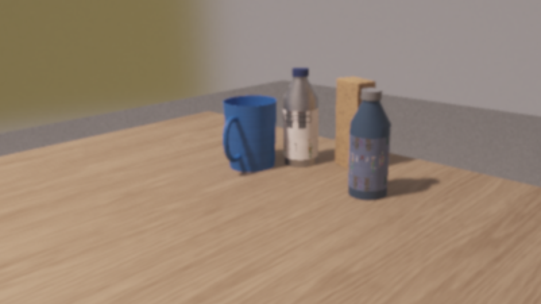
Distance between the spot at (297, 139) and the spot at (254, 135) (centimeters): 8.0 cm
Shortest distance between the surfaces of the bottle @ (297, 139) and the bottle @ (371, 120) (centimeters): 12.3 cm
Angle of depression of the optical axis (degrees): 18 degrees
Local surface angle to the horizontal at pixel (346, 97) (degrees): 90 degrees
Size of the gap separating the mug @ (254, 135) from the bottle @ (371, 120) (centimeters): 16.0 cm
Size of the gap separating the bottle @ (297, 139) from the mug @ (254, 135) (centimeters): 1.1 cm
